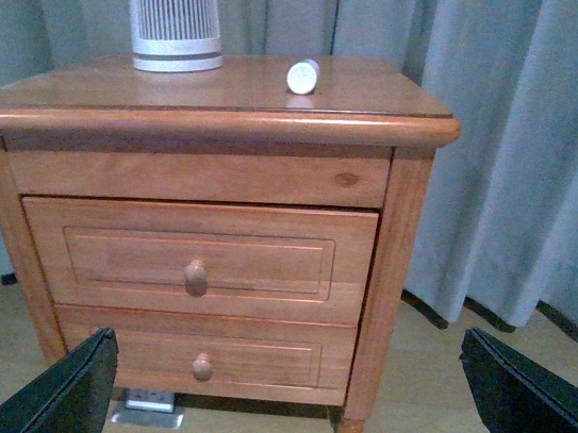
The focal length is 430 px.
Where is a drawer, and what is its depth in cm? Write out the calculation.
Location: (279, 264)
Edges: (38, 250), (367, 268)
Apparent size = sqrt((367 - 38)**2 + (268 - 250)**2) = 329 px
Actual size ~ 37.0 cm
Distance from the camera = focal length * actual size / apparent size = 430 * 37.0 / 329 = 48.4 cm
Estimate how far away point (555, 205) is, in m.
0.719
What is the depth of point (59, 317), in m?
0.536
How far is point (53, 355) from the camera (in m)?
0.573
